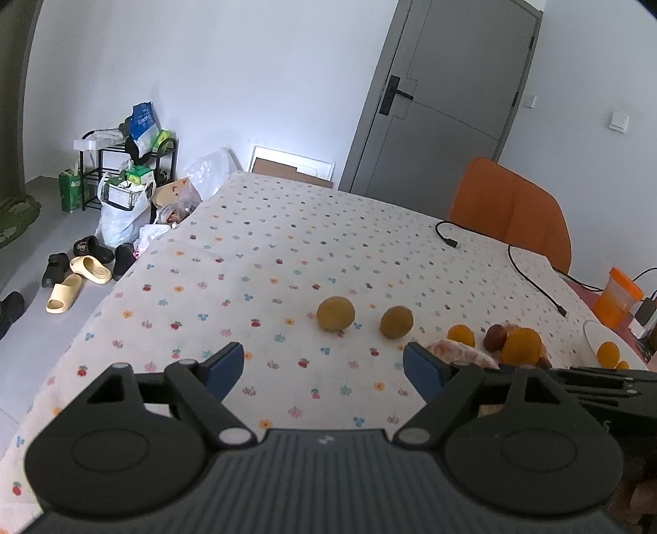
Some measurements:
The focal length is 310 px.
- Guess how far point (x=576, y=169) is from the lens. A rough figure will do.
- 986 millimeters
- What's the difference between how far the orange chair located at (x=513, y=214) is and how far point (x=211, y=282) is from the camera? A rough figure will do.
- 546 millimeters
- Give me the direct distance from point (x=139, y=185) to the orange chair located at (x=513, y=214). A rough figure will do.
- 1615 millimeters
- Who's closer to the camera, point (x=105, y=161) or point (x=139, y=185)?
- point (x=139, y=185)
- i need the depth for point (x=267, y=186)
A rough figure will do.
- 466 millimeters
